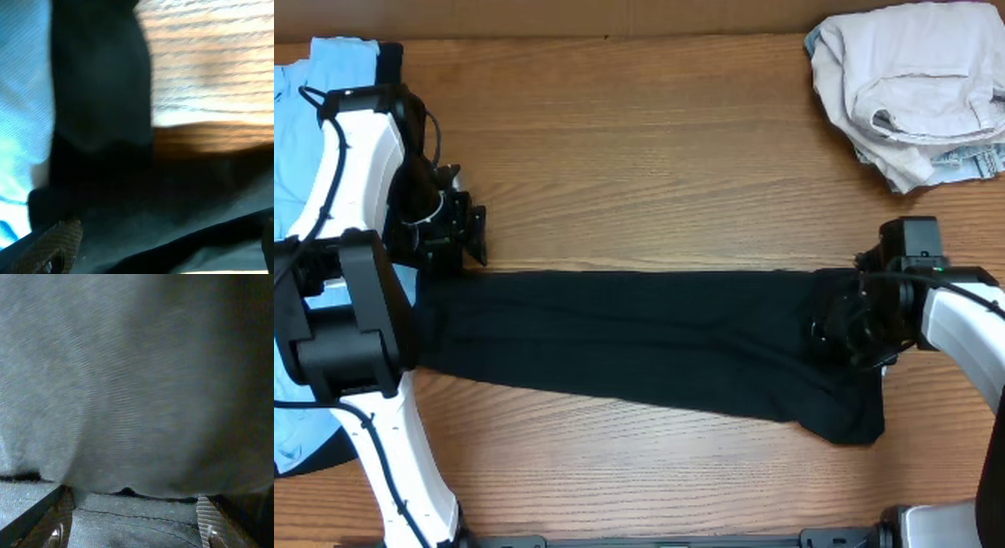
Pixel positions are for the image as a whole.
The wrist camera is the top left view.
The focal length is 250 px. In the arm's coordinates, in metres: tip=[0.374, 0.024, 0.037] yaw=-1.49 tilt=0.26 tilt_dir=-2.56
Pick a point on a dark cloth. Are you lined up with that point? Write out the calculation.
Dark cloth: at (270, 176)
Going straight down, the gripper lands at: (159, 146)
Offset right in the image ≈ 0.062 m
Offset up in the image ≈ -0.018 m
Image right, in the arm's axes = (cos(yaw), sin(yaw)) = (cos(-1.49), sin(-1.49)) = (0.081, -0.997)
Image up, in the arm's axes = (-sin(yaw), cos(yaw)) = (0.997, 0.081)
Move = offset right · image right + offset up · image up = 0.062 · (0.081, -0.997) + (-0.018) · (0.997, 0.081) = (-0.013, -0.063) m
New position = tip + move = (0.374, 0.024) + (-0.013, -0.063) = (0.361, -0.039) m
Distance to move = √((-0.013)² + (-0.063)²) = 0.064 m
Lined up (within 0.02 m)? 0.064 ≥ 0.02, so no
